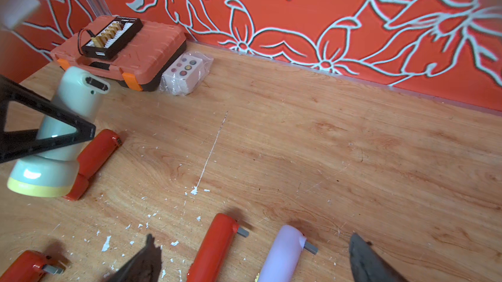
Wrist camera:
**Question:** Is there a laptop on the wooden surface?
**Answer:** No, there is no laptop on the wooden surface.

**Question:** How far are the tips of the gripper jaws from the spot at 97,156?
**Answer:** 37.9 cm

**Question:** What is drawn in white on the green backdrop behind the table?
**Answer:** The backdrop is red, with white flower and leaf outlines.

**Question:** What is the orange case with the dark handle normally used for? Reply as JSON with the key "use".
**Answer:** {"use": "storing and carrying tools or other items"}

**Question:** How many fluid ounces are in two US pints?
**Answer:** 32 US fluid ounces.

